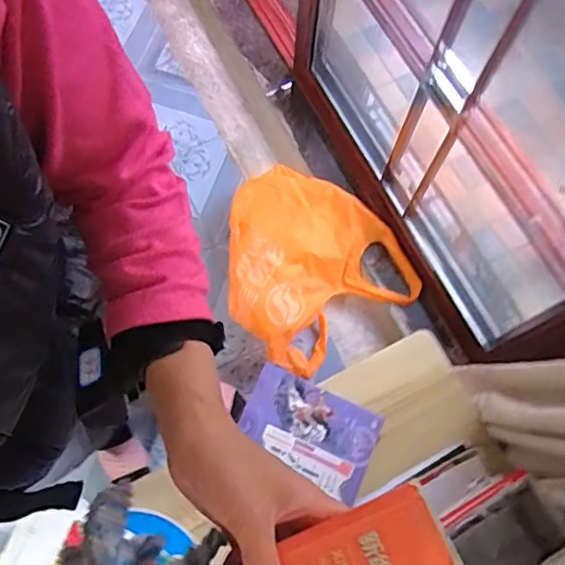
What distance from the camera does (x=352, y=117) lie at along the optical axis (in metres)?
1.515

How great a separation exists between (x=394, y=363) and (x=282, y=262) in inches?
18.49

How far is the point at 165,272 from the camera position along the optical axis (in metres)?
0.378

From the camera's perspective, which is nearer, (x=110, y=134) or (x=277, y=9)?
(x=110, y=134)

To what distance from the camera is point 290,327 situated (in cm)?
132.5

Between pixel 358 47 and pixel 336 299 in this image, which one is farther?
pixel 358 47

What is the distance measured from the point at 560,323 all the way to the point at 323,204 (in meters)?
0.663

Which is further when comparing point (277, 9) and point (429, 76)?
point (277, 9)

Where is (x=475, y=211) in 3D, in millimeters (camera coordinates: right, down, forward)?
(523, -196, 1533)

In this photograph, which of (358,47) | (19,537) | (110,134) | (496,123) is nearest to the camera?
(110,134)

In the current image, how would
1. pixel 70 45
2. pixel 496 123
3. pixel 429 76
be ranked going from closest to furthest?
1. pixel 70 45
2. pixel 496 123
3. pixel 429 76

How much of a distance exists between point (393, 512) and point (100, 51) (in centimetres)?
30.3

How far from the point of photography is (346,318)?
145.4cm

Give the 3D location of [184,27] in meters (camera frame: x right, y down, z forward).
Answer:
(-0.317, -0.827, 1.807)

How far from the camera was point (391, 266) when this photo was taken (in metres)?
1.446

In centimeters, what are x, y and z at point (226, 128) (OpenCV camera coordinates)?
(-16.6, -46.3, 168.3)

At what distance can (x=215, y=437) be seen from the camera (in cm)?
33.3

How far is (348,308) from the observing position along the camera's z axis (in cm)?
146.0

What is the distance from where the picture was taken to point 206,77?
1760mm

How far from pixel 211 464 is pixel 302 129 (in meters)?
1.401

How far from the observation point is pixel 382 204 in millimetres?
1456

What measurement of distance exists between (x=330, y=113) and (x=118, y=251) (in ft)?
4.164

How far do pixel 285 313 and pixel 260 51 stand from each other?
0.833 m
